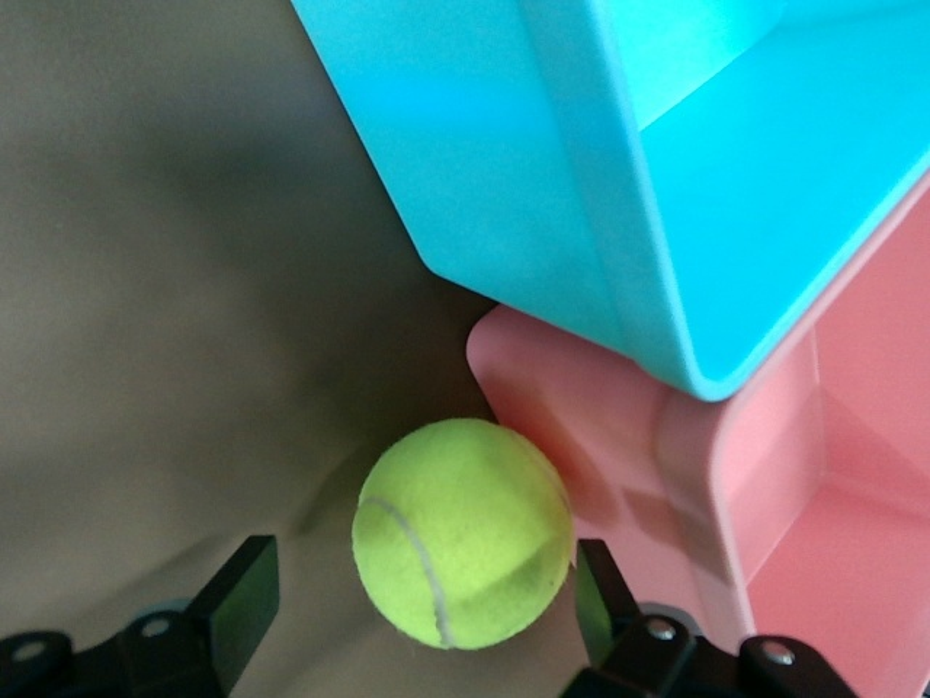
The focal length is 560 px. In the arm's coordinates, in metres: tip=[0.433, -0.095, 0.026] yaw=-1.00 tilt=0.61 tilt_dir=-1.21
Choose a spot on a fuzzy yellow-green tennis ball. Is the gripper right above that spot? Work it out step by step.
Fuzzy yellow-green tennis ball: pixel (462, 537)
Going straight down, the gripper lands at: (431, 556)
Gap right in the image ~ 0.000 m
Gap up in the image ~ 0.015 m
Image right, in the arm's axes = (cos(yaw), sin(yaw)) = (cos(-1.00), sin(-1.00)) = (0.540, -0.841)
Image up, in the arm's axes = (-sin(yaw), cos(yaw)) = (0.841, 0.540)
Move = gap right * image right + gap up * image up = 0.000 * (0.540, -0.841) + 0.015 * (0.841, 0.540) = (0.013, 0.008) m
New position = tip + move = (0.433, -0.095) + (0.013, 0.008) = (0.446, -0.087) m
Length of the move = sqrt(0.013**2 + 0.008**2) = 0.015 m
Lined up (within 0.02 m)? 0.015 < 0.02, so yes
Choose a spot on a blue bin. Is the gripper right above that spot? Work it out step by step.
Blue bin: pixel (731, 170)
Going straight down, the gripper lands at: (431, 556)
Gap right in the image ~ 0.107 m
Gap up in the image ~ 0.109 m
Image right, in the arm's axes = (cos(yaw), sin(yaw)) = (cos(-1.00), sin(-1.00)) = (0.540, -0.841)
Image up, in the arm's axes = (-sin(yaw), cos(yaw)) = (0.841, 0.540)
Move = gap right * image right + gap up * image up = 0.107 * (0.540, -0.841) + 0.109 * (0.841, 0.540) = (0.149, -0.031) m
New position = tip + move = (0.433, -0.095) + (0.149, -0.031) = (0.582, -0.126) m
Length of the move = sqrt(0.149**2 + (-0.031)**2) = 0.152 m
Lined up (within 0.02 m)? 0.152 >= 0.02, so no
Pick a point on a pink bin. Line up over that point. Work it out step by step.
Pink bin: pixel (766, 509)
Going straight down, the gripper lands at: (431, 556)
Gap right in the image ~ 0.285 m
Gap up in the image ~ -0.099 m (measured in the arm's xy plane; from this camera angle, the point appears above the landing spot)
Image right, in the arm's axes = (cos(yaw), sin(yaw)) = (cos(-1.00), sin(-1.00)) = (0.540, -0.841)
Image up, in the arm's axes = (-sin(yaw), cos(yaw)) = (0.841, 0.540)
Move = gap right * image right + gap up * image up = 0.285 * (0.540, -0.841) + (-0.099) * (0.841, 0.540) = (0.071, -0.293) m
New position = tip + move = (0.433, -0.095) + (0.071, -0.293) = (0.504, -0.388) m
Length of the move = sqrt(0.071**2 + (-0.293)**2) = 0.301 m
Lined up to begin with (within 0.02 m)? 0.301 >= 0.02, so no
